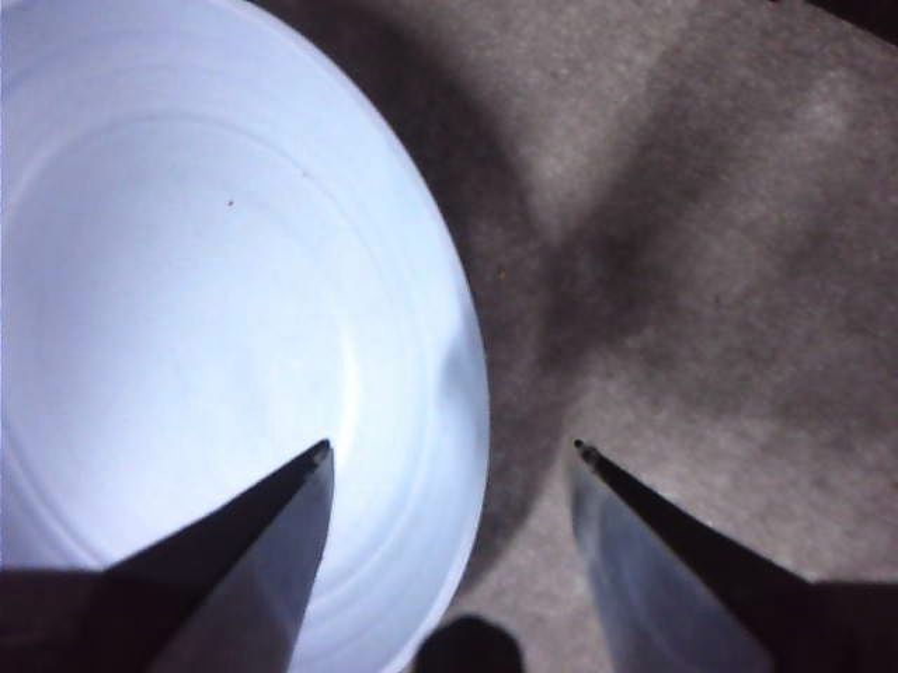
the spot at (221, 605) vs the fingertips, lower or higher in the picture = lower
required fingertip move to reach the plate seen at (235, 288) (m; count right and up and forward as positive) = -0.062, 0.021, 0.052
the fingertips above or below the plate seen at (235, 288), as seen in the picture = below
